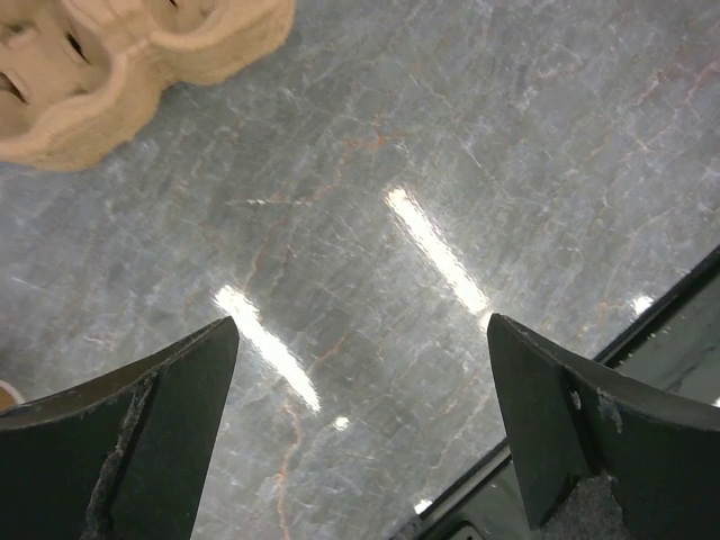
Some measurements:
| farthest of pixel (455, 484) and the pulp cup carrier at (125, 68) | pixel (455, 484) |
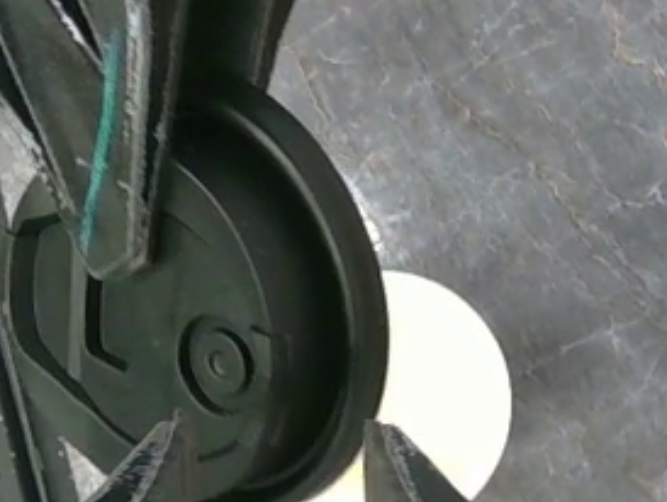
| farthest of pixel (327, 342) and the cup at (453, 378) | the cup at (453, 378) |
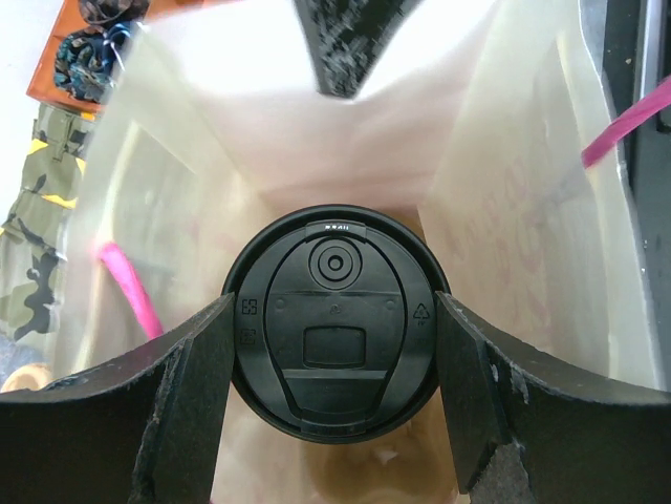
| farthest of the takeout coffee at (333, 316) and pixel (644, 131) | pixel (644, 131) |
